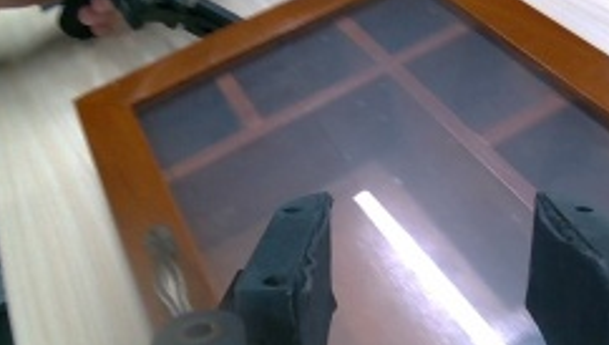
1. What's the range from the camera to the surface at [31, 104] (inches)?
Around 15.1in.
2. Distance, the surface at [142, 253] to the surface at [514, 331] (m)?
My estimate is 0.133m.
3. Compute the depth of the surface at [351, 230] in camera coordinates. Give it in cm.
Approximately 21.2cm.
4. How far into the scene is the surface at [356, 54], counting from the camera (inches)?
10.8in or so.
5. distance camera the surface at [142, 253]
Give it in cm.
Depth: 20.6cm.
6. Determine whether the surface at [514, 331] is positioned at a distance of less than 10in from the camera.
yes
